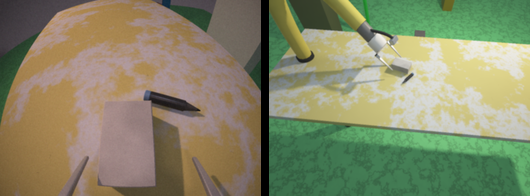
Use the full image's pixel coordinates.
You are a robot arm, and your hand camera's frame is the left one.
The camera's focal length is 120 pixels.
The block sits 2.0 centimeters from the gripper's fingertips.
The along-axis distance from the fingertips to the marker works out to 7.4 centimeters.
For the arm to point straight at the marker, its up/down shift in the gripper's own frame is 3.5 centimeters up.
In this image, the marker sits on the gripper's right.
